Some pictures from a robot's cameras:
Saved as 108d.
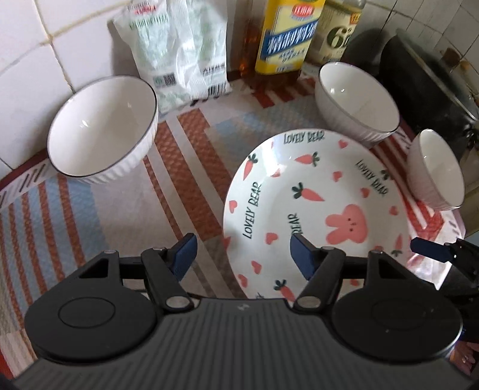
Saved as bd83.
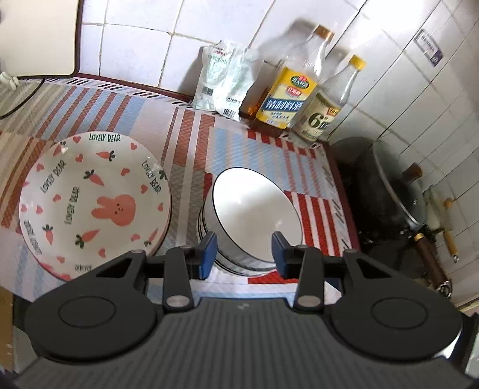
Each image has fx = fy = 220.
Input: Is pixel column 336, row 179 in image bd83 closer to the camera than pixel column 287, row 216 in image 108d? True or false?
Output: false
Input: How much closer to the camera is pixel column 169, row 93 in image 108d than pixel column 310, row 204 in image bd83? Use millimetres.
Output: 191 millimeters
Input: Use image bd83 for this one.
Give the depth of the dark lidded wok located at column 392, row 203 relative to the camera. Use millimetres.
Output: 399 millimeters
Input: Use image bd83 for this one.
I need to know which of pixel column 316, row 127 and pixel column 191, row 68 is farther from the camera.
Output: pixel column 316, row 127
